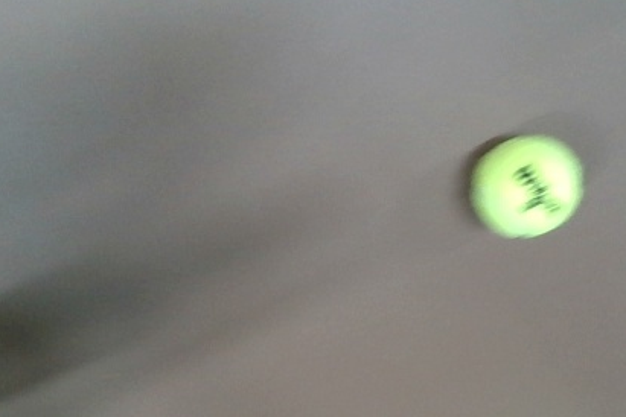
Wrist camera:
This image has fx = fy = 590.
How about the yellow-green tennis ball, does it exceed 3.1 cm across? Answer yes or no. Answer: Yes.
